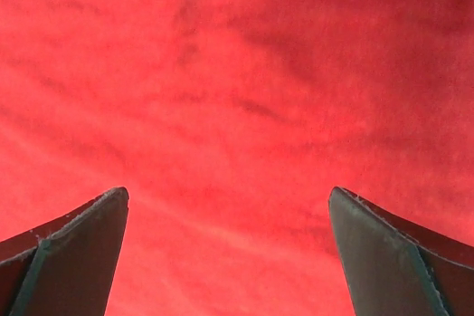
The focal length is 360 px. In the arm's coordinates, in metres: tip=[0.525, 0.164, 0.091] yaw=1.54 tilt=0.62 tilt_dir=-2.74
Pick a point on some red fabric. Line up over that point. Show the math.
Red fabric: at (226, 74)
Going straight down, the gripper lands at: (264, 142)
Gap right in the image ≈ -0.023 m
Gap up in the image ≈ 0.041 m
Image right, in the arm's axes = (cos(yaw), sin(yaw)) = (cos(1.54), sin(1.54)) = (0.031, 1.000)
Image up, in the arm's axes = (-sin(yaw), cos(yaw)) = (-1.000, 0.031)
Move = gap right * image right + gap up * image up = -0.023 * (0.031, 1.000) + 0.041 * (-1.000, 0.031) = (-0.042, -0.022) m
Goal = tip + move = (0.525, 0.164) + (-0.042, -0.022) = (0.483, 0.142) m
Distance to move = sqrt((-0.042)^2 + (-0.022)^2) = 0.047 m
Lined up to begin with (within 0.02 m)? 0.047 >= 0.02, so no
